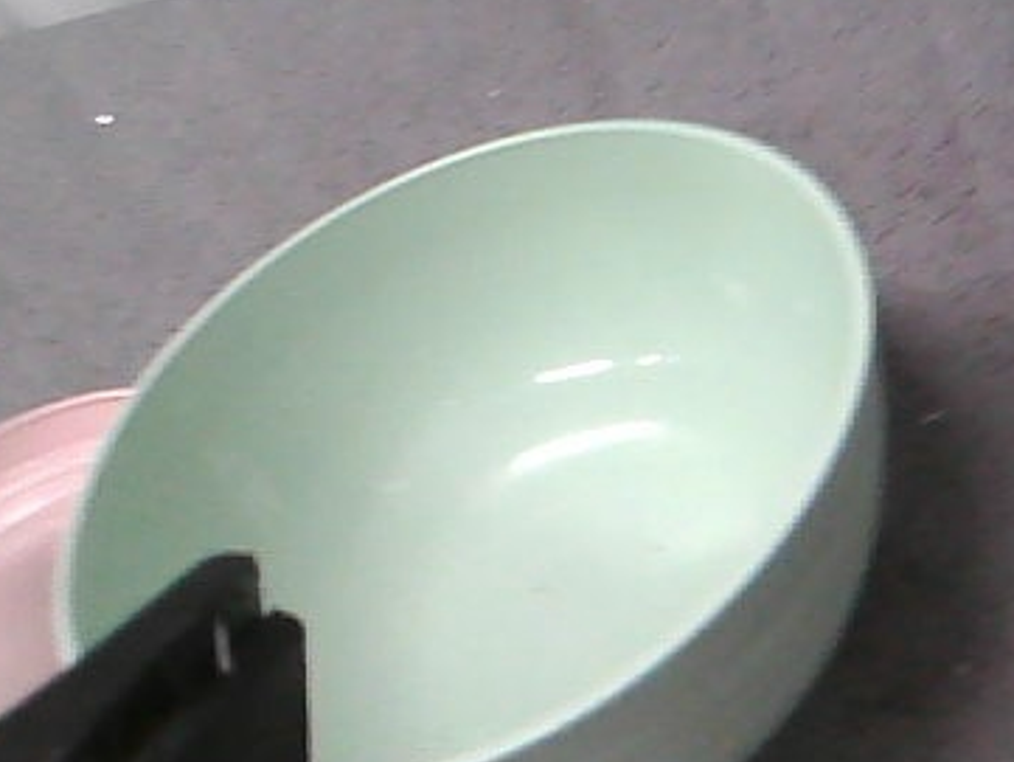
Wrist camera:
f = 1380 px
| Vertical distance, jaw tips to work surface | 202 millimetres. |
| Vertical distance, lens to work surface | 296 millimetres. |
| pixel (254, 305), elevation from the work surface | 95 millimetres. |
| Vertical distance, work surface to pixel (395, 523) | 30 millimetres. |
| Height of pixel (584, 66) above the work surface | 0 millimetres. |
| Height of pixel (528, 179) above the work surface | 90 millimetres. |
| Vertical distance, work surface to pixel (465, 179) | 96 millimetres. |
